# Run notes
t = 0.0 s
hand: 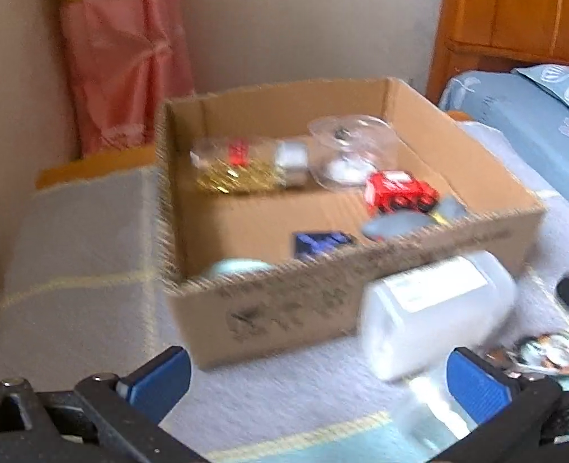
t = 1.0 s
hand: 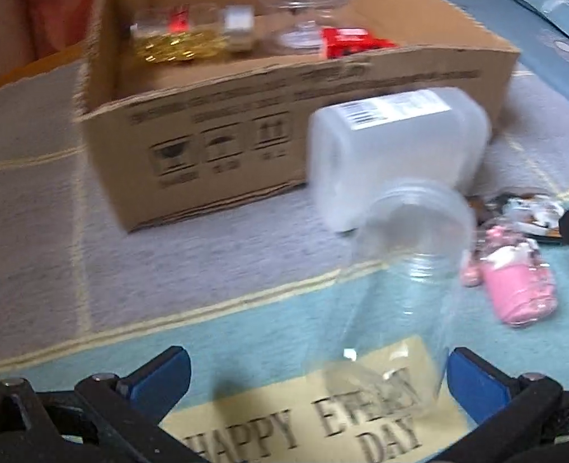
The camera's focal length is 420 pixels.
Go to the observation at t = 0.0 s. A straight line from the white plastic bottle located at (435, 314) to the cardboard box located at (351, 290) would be 49 millimeters long.
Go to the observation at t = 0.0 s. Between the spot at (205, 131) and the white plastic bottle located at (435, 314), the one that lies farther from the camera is the spot at (205, 131).
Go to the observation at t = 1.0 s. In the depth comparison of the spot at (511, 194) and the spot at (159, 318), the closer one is the spot at (159, 318).
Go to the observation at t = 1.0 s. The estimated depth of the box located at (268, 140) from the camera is 203 millimeters.
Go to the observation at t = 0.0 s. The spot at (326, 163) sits 374 millimeters from the camera.
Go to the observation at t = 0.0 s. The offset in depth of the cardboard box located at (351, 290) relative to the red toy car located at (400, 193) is -74 millimeters.
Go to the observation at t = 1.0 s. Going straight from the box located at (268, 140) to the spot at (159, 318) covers 100 millimeters.
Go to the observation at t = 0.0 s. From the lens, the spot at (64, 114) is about 689 millimeters away.
